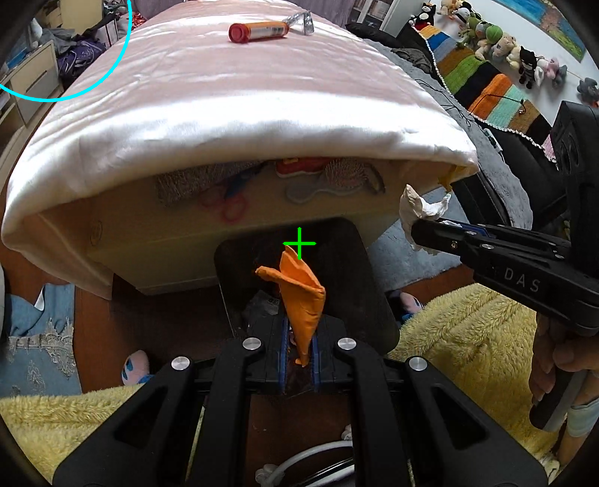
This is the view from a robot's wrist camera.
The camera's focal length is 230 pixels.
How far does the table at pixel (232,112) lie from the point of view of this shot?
132 millimeters

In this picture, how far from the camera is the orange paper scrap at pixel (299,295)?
94 millimeters

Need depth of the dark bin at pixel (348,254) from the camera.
295 millimeters

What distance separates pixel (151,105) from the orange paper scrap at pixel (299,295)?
163 millimeters

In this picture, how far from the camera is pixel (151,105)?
119 millimeters

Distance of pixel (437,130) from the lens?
199 millimeters

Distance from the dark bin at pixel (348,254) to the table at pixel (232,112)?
221 millimeters

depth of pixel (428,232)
142 millimeters

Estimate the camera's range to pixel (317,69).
201 millimeters

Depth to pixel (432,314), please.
332 millimeters

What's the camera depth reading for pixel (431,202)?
734 millimeters

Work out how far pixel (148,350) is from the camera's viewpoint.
359 millimeters

